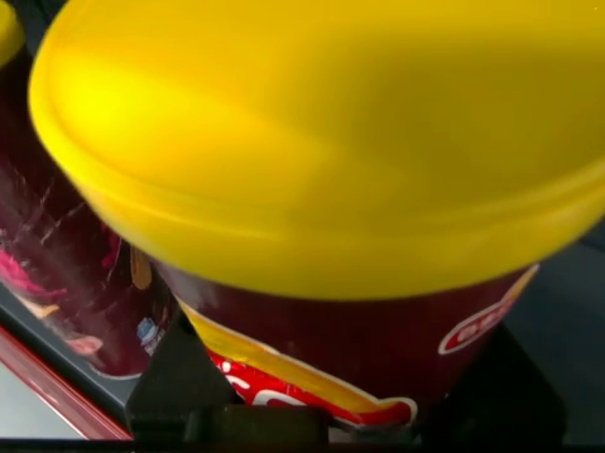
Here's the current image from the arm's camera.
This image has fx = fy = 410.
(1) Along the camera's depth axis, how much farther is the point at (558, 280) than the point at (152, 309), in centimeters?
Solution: around 7.5 centimetres
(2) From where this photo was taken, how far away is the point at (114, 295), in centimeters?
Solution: around 19.3 centimetres
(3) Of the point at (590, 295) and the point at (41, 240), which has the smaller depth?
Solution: the point at (41, 240)
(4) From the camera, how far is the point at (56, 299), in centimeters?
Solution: around 17.7 centimetres
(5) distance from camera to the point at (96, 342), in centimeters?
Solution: around 20.4 centimetres
